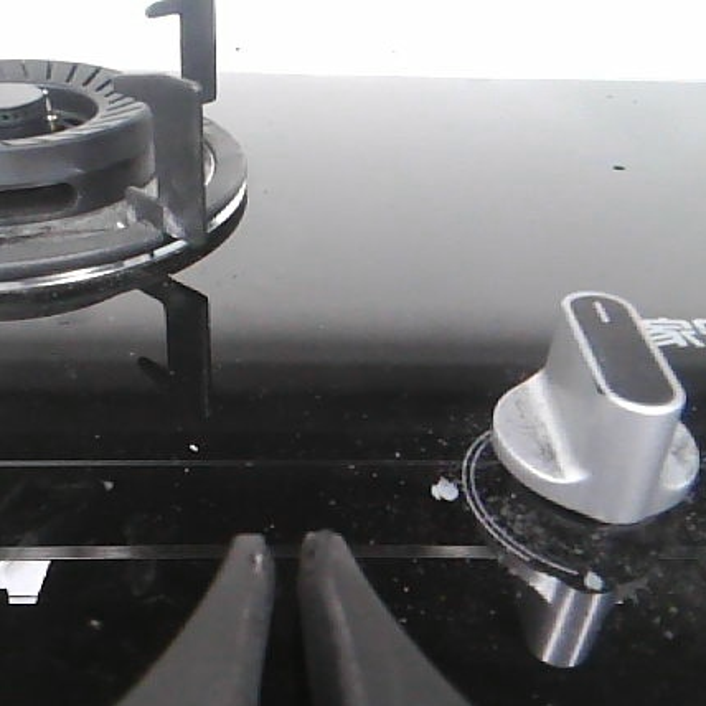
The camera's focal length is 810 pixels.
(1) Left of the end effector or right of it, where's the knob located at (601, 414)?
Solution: Right.
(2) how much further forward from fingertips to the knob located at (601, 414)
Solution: 4.3 centimeters.
